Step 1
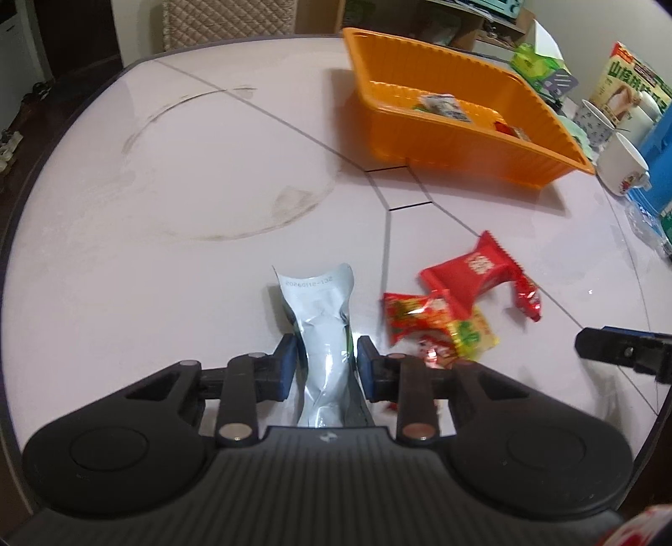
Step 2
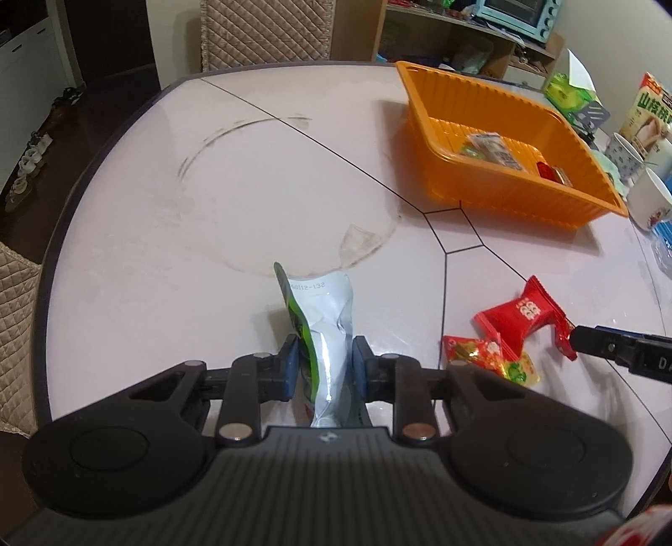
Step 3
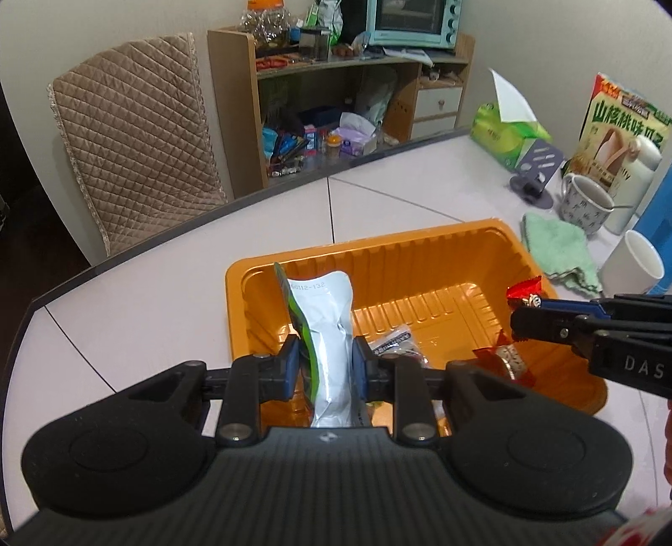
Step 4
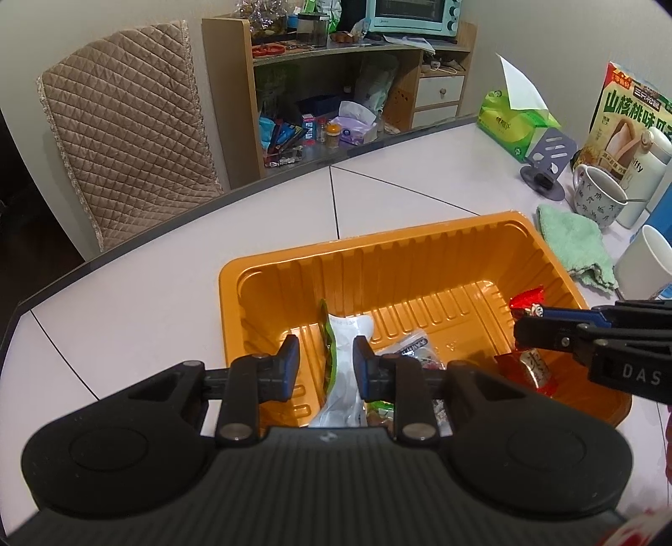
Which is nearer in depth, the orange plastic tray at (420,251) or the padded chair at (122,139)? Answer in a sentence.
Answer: The orange plastic tray is nearer the lens.
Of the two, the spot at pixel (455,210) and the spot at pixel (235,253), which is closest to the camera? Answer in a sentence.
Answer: The closer one is the spot at pixel (235,253).
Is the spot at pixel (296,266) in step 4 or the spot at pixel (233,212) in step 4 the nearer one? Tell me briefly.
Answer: The spot at pixel (296,266) in step 4, it seems.
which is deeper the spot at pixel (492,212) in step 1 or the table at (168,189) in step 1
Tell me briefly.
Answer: Farther: the spot at pixel (492,212) in step 1
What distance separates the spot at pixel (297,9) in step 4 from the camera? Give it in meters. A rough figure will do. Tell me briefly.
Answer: 0.83m.
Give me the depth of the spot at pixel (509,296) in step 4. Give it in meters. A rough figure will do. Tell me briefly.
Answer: Roughly 0.27m from the viewpoint.
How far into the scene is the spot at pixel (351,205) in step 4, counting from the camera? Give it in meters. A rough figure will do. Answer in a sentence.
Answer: It's roughly 0.36m from the lens.
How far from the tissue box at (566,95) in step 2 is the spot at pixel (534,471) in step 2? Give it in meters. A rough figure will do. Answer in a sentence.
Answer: They're about 0.82m apart.
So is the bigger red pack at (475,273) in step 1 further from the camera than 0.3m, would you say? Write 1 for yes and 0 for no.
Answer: 0
